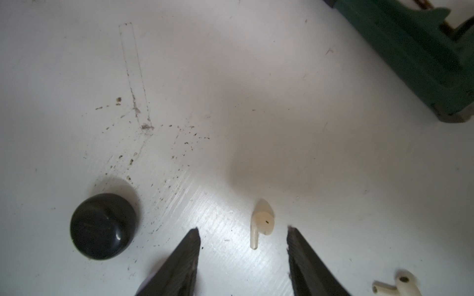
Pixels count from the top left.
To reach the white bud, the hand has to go right.
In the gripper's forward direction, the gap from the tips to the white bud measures 0.034 m.
